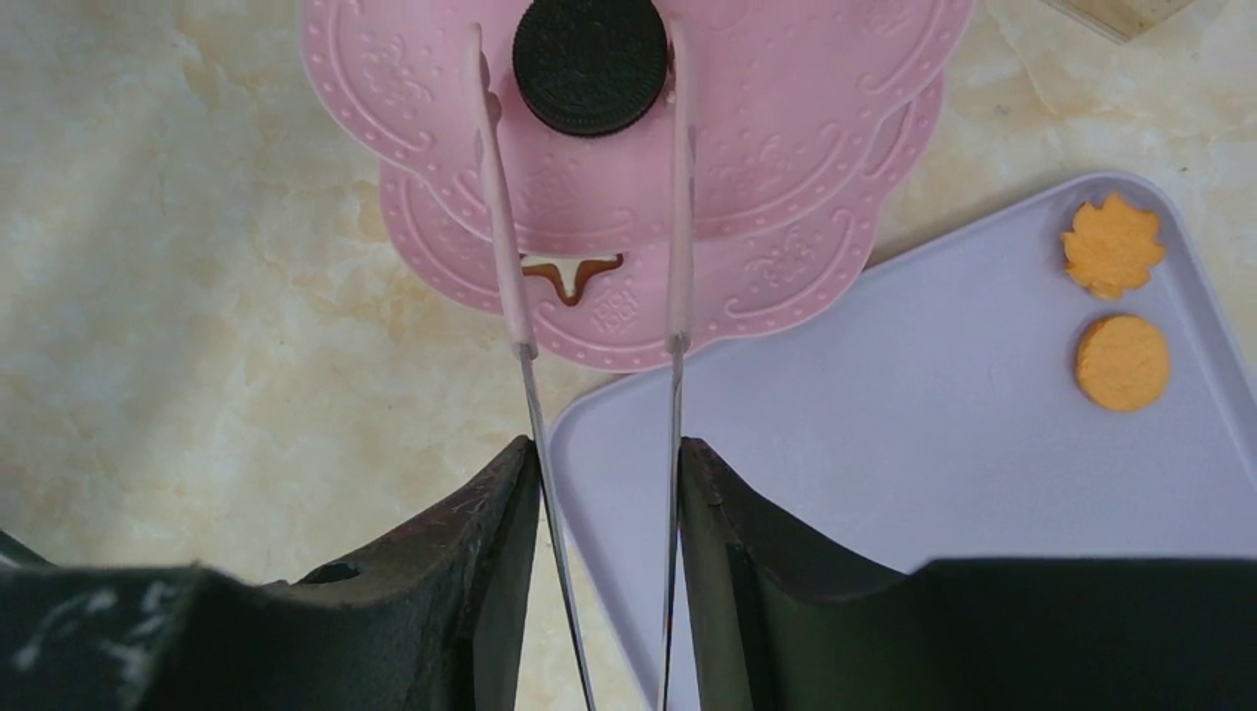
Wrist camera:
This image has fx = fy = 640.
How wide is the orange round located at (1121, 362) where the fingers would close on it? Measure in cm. 4.4 centimeters
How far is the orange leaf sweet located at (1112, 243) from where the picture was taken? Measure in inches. 11.0 inches
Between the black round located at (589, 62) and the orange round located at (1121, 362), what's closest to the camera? The black round
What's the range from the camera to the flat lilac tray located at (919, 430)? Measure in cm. 30.0 centimeters
